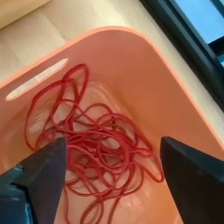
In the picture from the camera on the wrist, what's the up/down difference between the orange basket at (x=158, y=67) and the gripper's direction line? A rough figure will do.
3 cm up.

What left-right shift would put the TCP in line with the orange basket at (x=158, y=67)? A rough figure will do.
4 cm to the right.

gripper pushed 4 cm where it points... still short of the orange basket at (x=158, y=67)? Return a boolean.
True

